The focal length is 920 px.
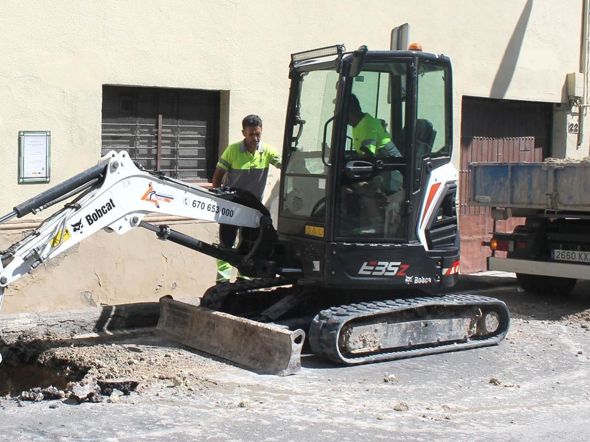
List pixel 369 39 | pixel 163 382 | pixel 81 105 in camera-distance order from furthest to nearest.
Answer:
pixel 369 39
pixel 81 105
pixel 163 382

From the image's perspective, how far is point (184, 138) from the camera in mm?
10238

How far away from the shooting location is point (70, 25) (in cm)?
915

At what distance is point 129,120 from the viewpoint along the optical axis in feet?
32.2

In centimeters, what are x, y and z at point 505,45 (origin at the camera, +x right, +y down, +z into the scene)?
(306, -255, 1341)

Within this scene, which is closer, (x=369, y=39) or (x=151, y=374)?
(x=151, y=374)

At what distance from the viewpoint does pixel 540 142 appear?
47.3ft

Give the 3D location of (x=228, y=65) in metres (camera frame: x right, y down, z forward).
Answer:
(-0.75, -1.74, 10.29)

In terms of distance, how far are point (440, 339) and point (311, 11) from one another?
191 inches

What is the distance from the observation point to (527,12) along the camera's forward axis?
13747 mm

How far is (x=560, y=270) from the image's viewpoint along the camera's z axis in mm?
10276

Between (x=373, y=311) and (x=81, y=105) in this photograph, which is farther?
(x=81, y=105)

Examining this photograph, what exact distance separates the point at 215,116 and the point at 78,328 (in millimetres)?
3223

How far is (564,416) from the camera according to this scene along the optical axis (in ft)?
20.2

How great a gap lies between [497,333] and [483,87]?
563 cm

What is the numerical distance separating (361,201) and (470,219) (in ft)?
19.6

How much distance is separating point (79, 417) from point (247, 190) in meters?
2.99

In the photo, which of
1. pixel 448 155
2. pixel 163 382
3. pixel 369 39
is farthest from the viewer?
pixel 369 39

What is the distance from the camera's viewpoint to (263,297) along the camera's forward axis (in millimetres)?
8263

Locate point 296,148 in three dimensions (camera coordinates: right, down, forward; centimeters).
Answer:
(1, -62, 782)

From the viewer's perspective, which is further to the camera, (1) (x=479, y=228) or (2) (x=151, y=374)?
(1) (x=479, y=228)

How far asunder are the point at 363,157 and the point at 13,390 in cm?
333

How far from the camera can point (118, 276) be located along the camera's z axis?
960 cm
